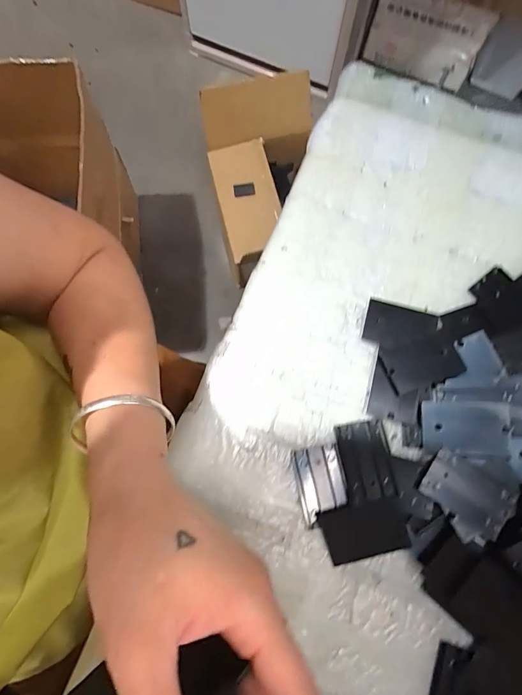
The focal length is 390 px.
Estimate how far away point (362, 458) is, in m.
0.276
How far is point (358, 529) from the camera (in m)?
0.268
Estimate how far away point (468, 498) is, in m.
0.260
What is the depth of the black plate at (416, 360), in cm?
29.6
